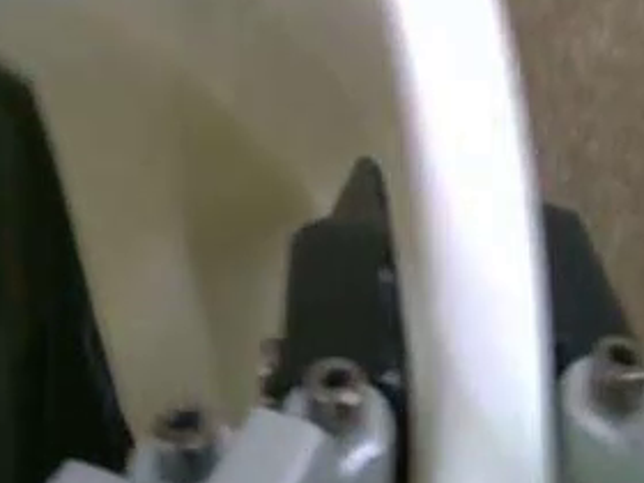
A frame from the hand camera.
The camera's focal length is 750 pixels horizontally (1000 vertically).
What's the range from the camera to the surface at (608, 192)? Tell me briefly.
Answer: About 33cm.
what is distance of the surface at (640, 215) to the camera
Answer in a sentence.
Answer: The camera is 32cm from the surface at (640, 215).
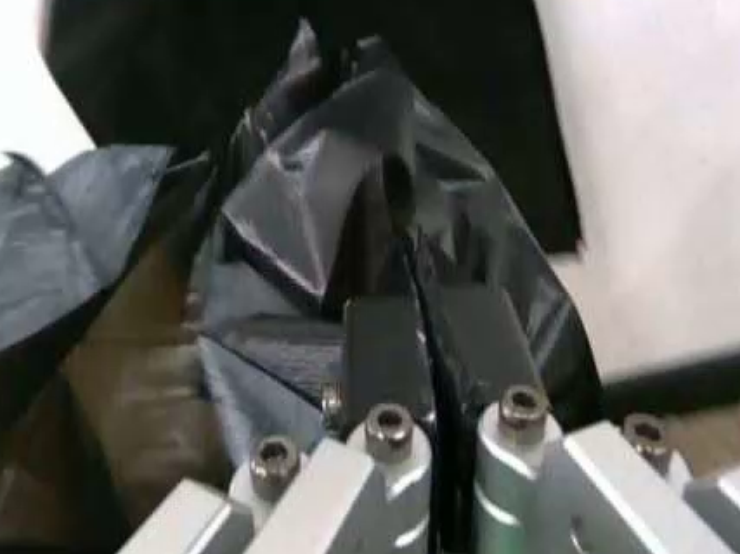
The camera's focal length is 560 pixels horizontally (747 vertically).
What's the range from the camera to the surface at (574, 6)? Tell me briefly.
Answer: About 31cm.
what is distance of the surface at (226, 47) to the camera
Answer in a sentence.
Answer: The camera is 33cm from the surface at (226, 47).
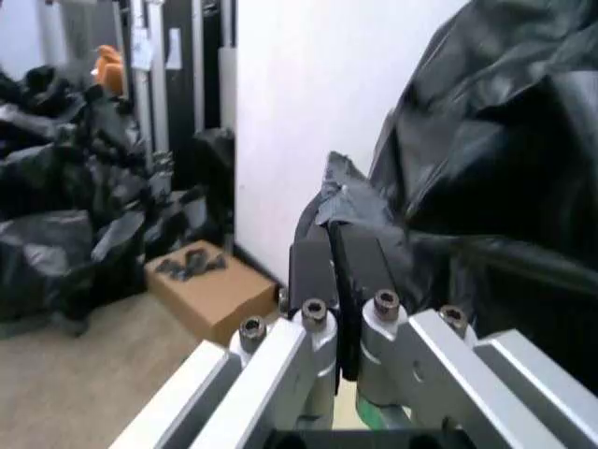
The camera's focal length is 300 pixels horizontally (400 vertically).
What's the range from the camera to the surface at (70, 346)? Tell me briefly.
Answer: About 62cm.
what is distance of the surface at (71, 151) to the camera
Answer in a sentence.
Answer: The camera is 83cm from the surface at (71, 151).
